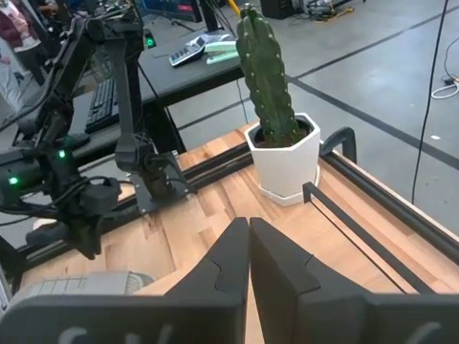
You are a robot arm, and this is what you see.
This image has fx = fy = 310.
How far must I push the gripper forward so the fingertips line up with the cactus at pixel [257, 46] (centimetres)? 41.9 centimetres.
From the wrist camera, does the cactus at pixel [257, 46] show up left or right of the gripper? Right.
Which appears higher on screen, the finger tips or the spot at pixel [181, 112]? The spot at pixel [181, 112].
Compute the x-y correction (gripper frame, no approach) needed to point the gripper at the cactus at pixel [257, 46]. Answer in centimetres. Right by 4.1 centimetres and up by 7.2 centimetres.
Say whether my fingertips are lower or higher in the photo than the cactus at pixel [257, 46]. Lower.
